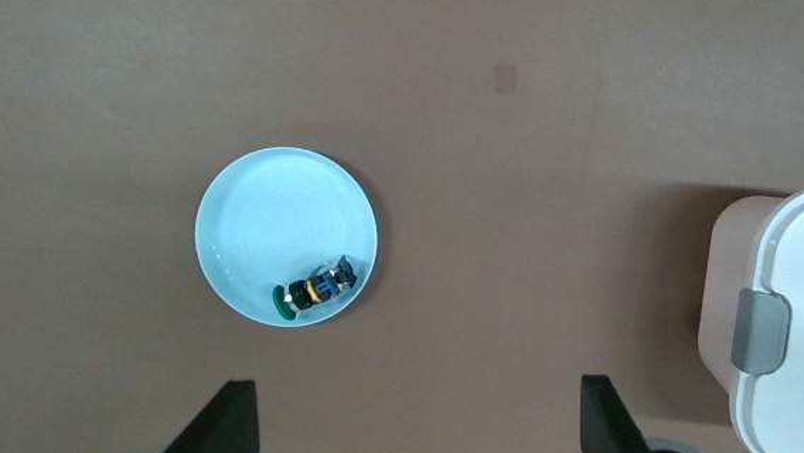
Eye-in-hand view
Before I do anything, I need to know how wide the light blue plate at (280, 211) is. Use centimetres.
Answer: 18.6 cm
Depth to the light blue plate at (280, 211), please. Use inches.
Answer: 22.4 in
